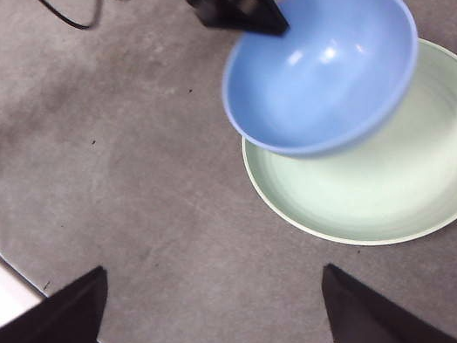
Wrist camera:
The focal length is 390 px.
Centering the tool tip on the blue bowl at (321,63) calls for a sideways translation of 0.086 m to the right.
To line up with the green plate at (399,186), the gripper must shift right.
The range from the camera to the blue bowl at (321,63) is 0.320 m.
